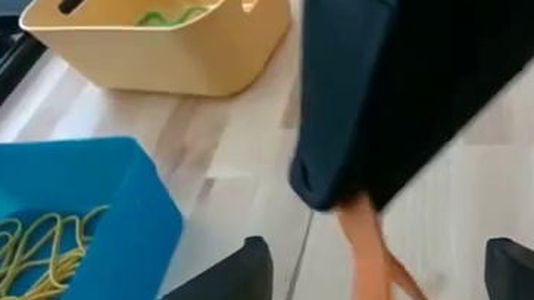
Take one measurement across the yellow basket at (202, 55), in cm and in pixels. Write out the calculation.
Actual span ≈ 20.5 cm
Opposite edges: (26, 30), (289, 1)
Span in pixels = √((289 − 26)² + (30 − 1)²) = 265 px
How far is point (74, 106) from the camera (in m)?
0.432
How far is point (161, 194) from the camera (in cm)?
28.6
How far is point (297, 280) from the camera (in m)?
0.266
